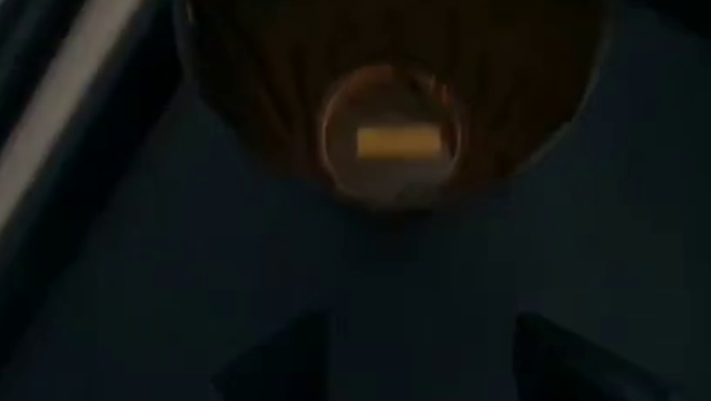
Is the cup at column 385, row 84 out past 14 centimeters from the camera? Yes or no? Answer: yes
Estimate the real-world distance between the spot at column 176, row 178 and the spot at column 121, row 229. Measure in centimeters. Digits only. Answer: 2.8
